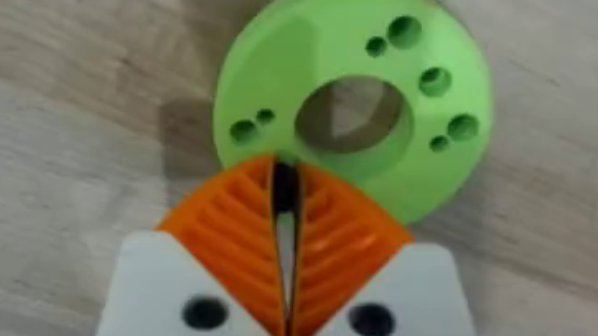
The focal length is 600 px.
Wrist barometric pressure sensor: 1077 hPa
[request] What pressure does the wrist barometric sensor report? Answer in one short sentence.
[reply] The wrist barometric sensor reports 1077 hPa.
[request] Please report the distance between the lens and the surface at x=30, y=150.
[reply] roughly 21.4 cm
[request] Checking: how far is the green disc at x=404, y=68 from my camera right now?
[reply] roughly 20.4 cm
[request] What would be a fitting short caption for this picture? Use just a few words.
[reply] Gripper at a green ring
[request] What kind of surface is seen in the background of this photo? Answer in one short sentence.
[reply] The background is a light surface with a wood-grain look.
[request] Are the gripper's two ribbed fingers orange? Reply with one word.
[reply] Yes
[request] What distance separates the surface at x=211, y=35 from the camera?
[reply] roughly 19.9 cm
